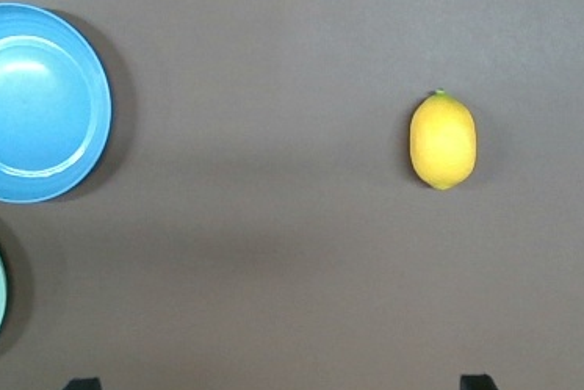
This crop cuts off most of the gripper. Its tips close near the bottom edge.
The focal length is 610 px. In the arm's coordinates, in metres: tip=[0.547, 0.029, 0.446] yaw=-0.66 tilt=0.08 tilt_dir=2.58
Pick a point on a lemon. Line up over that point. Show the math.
Lemon: at (442, 129)
Where the gripper would land: (345, 168)
Gap right in the image ≈ 0.089 m
Gap up in the image ≈ 0.041 m
Image right, in the arm's axes = (cos(yaw), sin(yaw)) = (cos(-0.66), sin(-0.66)) = (0.790, -0.613)
Image up, in the arm's axes = (-sin(yaw), cos(yaw)) = (0.613, 0.790)
Move = gap right * image right + gap up * image up = 0.089 * (0.790, -0.613) + 0.041 * (0.613, 0.790) = (0.095, -0.022) m
Goal = tip + move = (0.547, 0.029) + (0.095, -0.022) = (0.642, 0.007) m
Distance to move = sqrt(0.095^2 + (-0.022)^2) = 0.098 m
Lined up already (within 0.02 m)? 0.098 >= 0.02, so no
